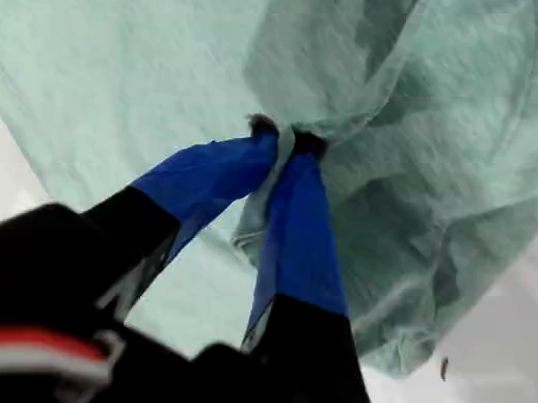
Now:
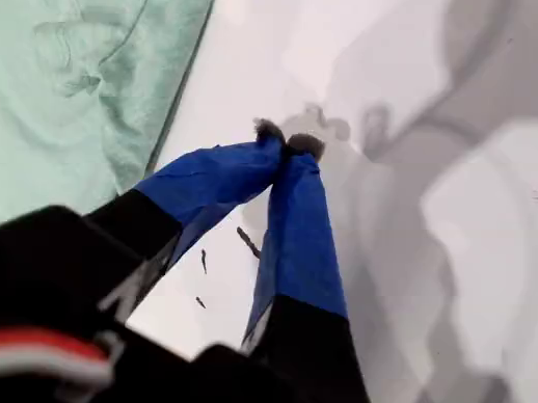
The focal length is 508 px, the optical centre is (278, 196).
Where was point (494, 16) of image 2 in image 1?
out of view
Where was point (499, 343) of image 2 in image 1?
out of view
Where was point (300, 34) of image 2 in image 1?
out of view
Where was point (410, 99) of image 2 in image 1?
out of view
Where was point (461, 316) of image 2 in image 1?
out of view
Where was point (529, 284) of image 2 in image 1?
out of view
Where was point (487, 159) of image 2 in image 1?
out of view
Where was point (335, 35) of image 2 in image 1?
out of view
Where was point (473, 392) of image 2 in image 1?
out of view
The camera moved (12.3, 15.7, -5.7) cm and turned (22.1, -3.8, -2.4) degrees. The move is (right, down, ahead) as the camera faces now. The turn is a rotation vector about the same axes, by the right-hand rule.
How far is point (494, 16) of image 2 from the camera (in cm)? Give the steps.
Match in image 1: out of view, so can't triangulate
Depth by eye ≈ 15.4 cm
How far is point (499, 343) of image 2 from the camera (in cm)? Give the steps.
Match in image 1: out of view, so can't triangulate
Depth by eye ≈ 16.1 cm
